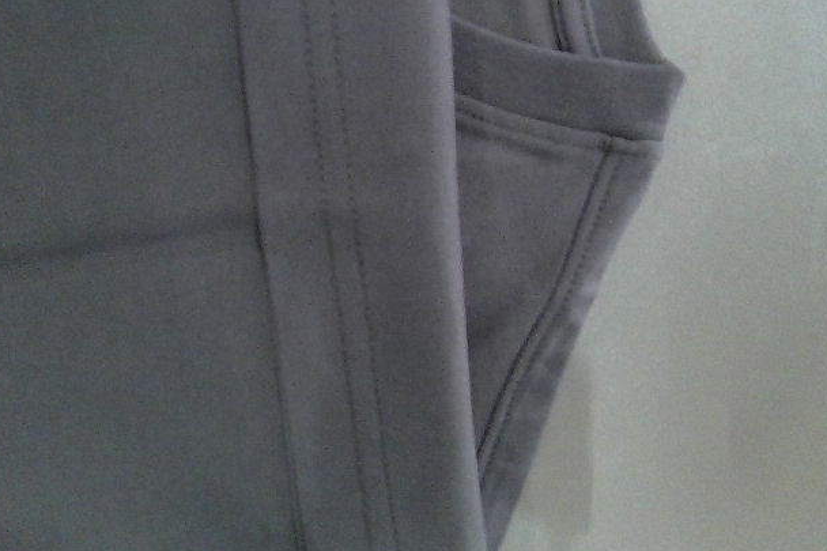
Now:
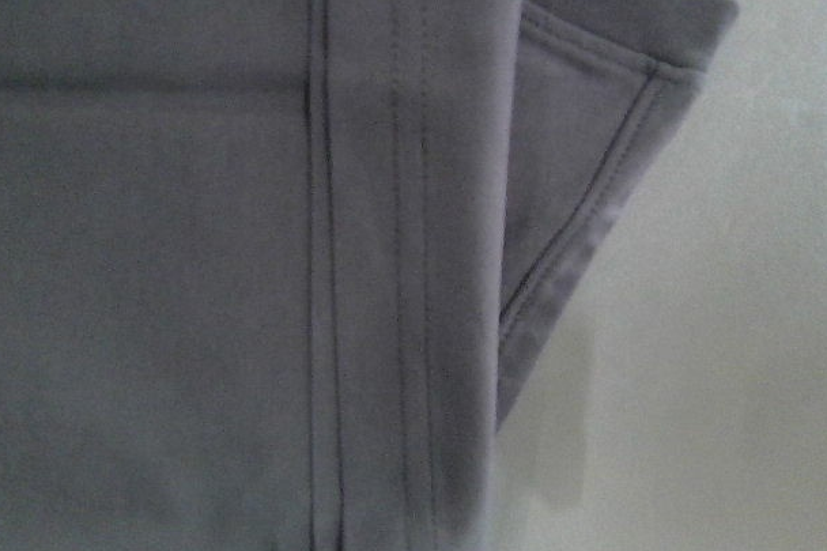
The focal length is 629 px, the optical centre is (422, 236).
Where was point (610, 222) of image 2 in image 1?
[590, 297]
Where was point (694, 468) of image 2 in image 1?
[716, 522]
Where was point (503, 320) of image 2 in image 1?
[499, 408]
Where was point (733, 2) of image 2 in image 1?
[678, 69]
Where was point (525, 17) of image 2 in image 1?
[475, 116]
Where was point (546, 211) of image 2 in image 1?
[524, 296]
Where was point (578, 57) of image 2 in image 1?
[533, 146]
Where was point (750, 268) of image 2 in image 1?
[740, 317]
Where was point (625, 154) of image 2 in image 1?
[594, 229]
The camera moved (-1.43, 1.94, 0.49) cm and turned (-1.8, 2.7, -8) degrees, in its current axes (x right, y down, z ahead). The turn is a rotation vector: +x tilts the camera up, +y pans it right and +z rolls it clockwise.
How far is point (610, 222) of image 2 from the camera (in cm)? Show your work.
Match in image 1: (590, 297)
Lens distortion: small
Without the rotation = (590, 297) rotated by (1.8, -2.7, 8) degrees = (550, 297)
Parallax in y = 297 - 222 = 75 px
Pixels from centre = 297 - 236 = 61 px
Depth = (focal length × move down - pixels from centre × move ahead) / parallax = (629 × 1.94 - 61 × 0.49) / 75 = (1220.26 - 29.89) / 75 = 1190.37 / 75 = 15.9 cm
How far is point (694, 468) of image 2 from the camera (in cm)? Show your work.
Match in image 1: (716, 522)
Lens distortion: small
Without the rotation = (716, 522) rotated by (1.8, -2.7, 8) degrees = (637, 528)
Parallax in y = 528 - 468 = 60 px
Pixels from centre = 528 - 236 = 292 px
Depth = (focal length × move down - pixels from centre × move ahead) / parallax = (629 × 1.94 - 292 × 0.49) / 60 = (1220.26 - 143.08) / 60 = 1077.18 / 60 = 18.0 cm
